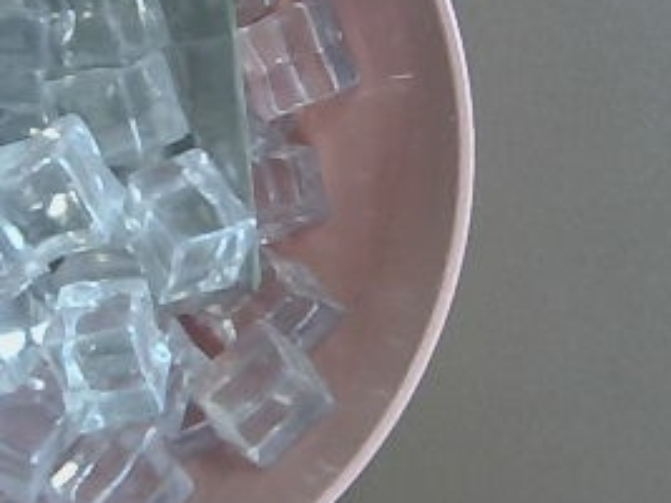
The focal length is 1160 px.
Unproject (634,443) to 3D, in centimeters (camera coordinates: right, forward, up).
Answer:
(9.3, 38.4, -6.0)

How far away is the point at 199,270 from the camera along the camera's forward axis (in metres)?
0.245

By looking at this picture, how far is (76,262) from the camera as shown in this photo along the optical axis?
0.239m

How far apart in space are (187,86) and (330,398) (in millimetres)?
79

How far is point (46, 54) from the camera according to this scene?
22.6 cm

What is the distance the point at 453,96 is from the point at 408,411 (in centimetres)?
14.1

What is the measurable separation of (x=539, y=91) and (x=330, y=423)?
140mm

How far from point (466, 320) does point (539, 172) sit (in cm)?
5.0

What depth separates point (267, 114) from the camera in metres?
0.283

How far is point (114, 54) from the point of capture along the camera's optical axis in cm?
23.4

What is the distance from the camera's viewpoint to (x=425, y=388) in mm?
362

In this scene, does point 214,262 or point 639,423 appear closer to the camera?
point 214,262

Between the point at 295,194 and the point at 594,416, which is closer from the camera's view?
the point at 295,194

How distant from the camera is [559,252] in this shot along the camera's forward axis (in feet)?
1.204

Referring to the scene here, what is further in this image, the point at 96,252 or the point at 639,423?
the point at 639,423

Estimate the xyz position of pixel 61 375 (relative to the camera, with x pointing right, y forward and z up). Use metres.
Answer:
(-0.058, 0.245, -0.027)

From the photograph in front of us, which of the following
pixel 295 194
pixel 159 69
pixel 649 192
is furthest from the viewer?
pixel 649 192

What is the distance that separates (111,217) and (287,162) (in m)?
0.068

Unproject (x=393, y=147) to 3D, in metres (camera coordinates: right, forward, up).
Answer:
(0.013, 0.273, 0.024)

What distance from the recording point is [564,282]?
1.210 ft

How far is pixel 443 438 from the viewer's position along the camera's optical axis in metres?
0.366

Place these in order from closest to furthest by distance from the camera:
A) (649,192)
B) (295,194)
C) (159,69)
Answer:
(159,69)
(295,194)
(649,192)
